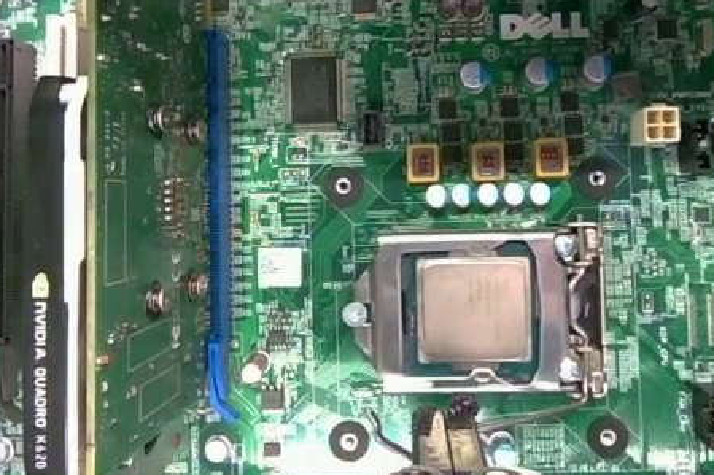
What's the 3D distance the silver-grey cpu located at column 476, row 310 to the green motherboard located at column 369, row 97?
7.0 cm or so.
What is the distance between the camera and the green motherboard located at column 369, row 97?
The camera is 19.0 cm from the green motherboard located at column 369, row 97.
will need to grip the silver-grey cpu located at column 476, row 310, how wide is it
Roughly 3.3 cm.
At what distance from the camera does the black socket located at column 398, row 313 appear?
Roughly 18.3 cm from the viewpoint.
